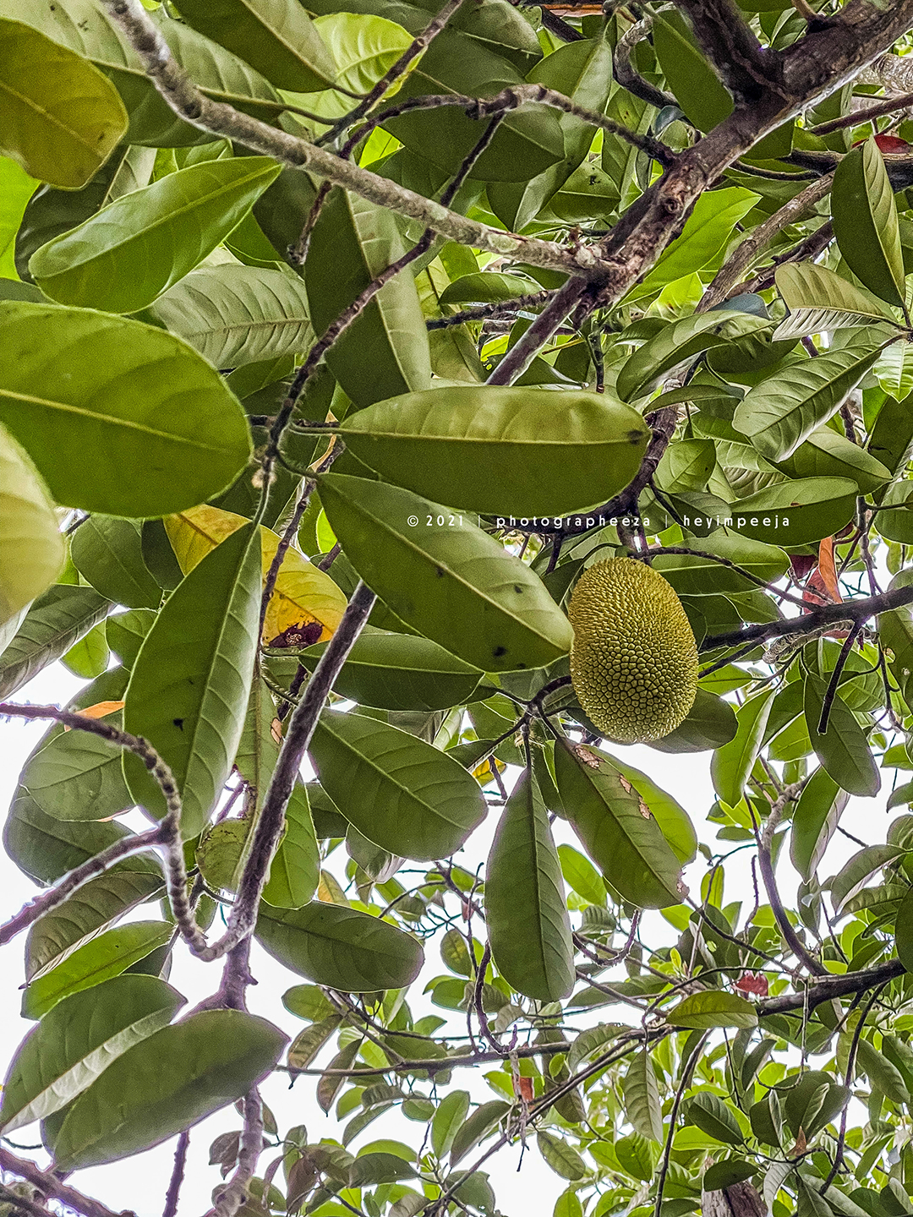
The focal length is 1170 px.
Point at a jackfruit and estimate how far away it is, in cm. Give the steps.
Pixel: (631, 650)
Edge pixels: (614, 558), (647, 740)
Size in the image = √((647 − 614)² + (740 − 558)²) = 185 px
Physical size ≈ 12.2 cm
Depth = focal length × physical size / size in the image = 1170 × 12.2 / 185 = 77.2 cm
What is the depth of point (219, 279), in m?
0.624
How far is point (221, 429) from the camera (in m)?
0.442
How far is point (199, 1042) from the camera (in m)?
0.586
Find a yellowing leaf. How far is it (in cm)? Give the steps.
Pixel: (291, 581)
Edge pixels: (167, 516), (340, 619)
Size in the image = √((340 − 167)² + (619 − 516)²) = 201 px
Physical size ≈ 12.3 cm
Depth = focal length × physical size / size in the image = 1170 × 12.3 / 201 = 71.6 cm
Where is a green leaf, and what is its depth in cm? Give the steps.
Pixel: (198, 680)
Edge pixels: (161, 816), (234, 532)
Size in the image = √((234 − 161)² + (816 − 532)²) = 293 px
Physical size ≈ 14.2 cm
Depth = focal length × physical size / size in the image = 1170 × 14.2 / 293 = 56.7 cm
